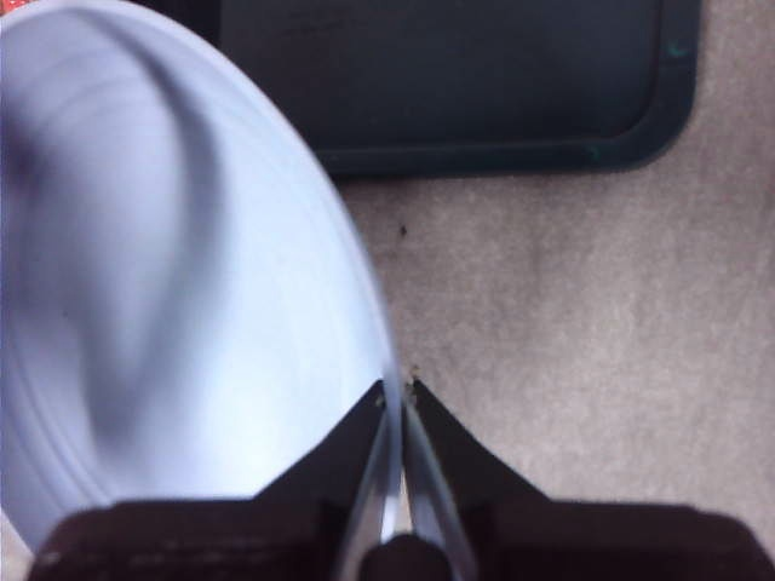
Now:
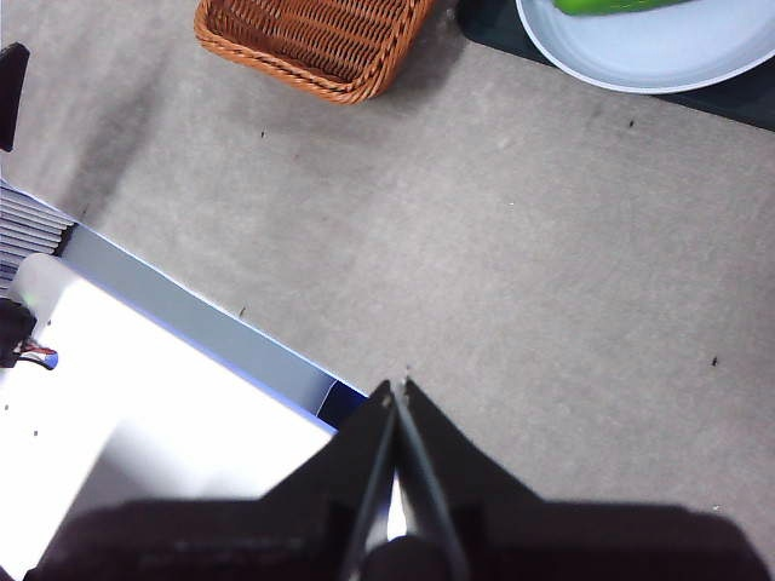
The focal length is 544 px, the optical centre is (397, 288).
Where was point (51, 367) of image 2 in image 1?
out of view
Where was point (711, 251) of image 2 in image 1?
[590, 399]
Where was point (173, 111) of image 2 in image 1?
out of view
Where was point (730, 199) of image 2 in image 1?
[585, 305]
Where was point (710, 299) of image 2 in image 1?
[620, 479]
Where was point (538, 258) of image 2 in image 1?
hidden
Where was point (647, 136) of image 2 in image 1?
[431, 243]
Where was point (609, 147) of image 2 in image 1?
[390, 275]
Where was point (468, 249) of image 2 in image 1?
hidden
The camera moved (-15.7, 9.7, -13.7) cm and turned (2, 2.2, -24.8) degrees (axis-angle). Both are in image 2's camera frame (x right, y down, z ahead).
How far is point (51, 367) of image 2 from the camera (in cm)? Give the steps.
In image 1: out of view, so can't triangulate
Depth ≈ 51.8 cm
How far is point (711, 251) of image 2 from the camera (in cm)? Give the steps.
In image 1: (590, 399)
Lens distortion: small
Corrected for the turn = (590, 399) rotated by (-2, -2.2, 24.8) degrees = (501, 484)
Parallax in y = 484 - 251 = 233 px
Pixels from centre = 484 - 288 = 196 px
Depth = (focal length * move down - pixels from centre * move ahead) / parallax = (544 * 9.7 - 196 * (-13.7)) / 233 = (5276.8 - (-2685.2)) / 233 = 7962 / 233 = 34.2 cm
